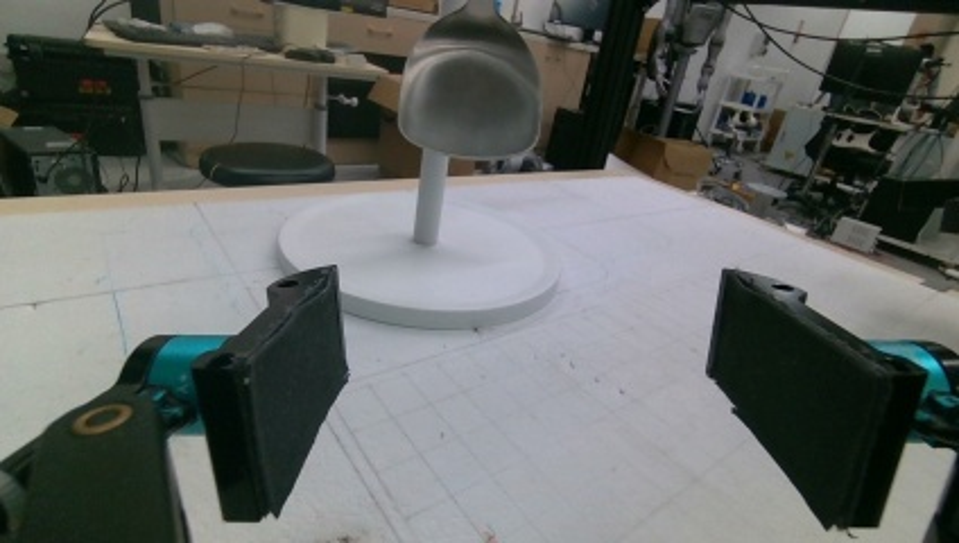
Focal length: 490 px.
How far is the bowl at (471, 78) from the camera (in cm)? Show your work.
Physical span ≈ 8.0 cm
Edges: (403, 80), (537, 80)
Apparent span = 537 − 403 = 134 px
Distance = focal length × physical span / apparent span = 490 × 8.0 / 134 = 29.3 cm
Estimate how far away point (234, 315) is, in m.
0.272
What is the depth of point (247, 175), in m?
1.133
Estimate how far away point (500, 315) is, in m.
0.305
